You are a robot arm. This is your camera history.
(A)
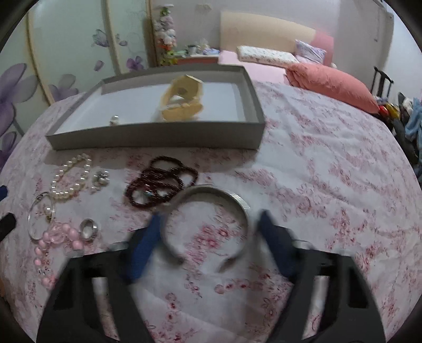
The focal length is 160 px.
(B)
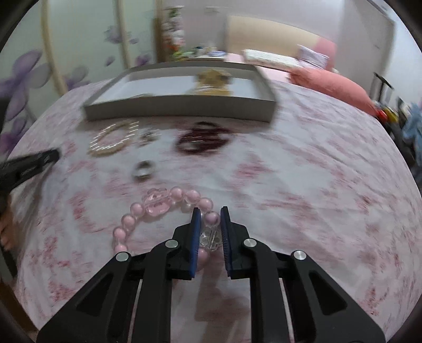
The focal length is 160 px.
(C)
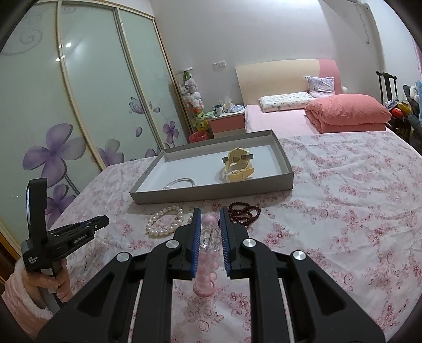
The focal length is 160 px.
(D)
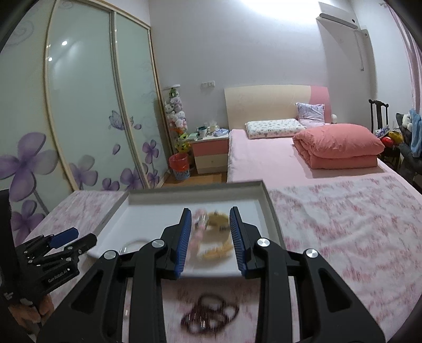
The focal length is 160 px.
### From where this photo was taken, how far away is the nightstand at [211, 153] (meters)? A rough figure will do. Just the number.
1.93

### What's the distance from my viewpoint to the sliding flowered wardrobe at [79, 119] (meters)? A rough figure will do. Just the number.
0.82

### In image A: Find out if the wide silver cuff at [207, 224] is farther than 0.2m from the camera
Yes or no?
No

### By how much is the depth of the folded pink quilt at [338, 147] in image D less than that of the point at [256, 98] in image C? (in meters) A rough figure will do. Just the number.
1.11

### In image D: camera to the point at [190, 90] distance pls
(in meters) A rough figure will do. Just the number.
1.95

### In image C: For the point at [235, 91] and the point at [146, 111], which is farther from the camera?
point at [235, 91]

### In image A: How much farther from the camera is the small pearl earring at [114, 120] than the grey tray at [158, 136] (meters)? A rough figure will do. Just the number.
0.04

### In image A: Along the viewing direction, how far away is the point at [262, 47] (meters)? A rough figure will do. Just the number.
1.45

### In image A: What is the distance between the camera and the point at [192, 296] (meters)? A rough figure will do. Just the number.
0.08

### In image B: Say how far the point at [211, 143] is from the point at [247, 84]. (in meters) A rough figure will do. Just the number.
0.21

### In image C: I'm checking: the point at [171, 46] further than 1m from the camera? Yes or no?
Yes

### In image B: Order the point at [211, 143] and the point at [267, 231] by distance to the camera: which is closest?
point at [267, 231]

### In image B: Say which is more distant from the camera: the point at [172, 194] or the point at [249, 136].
point at [249, 136]

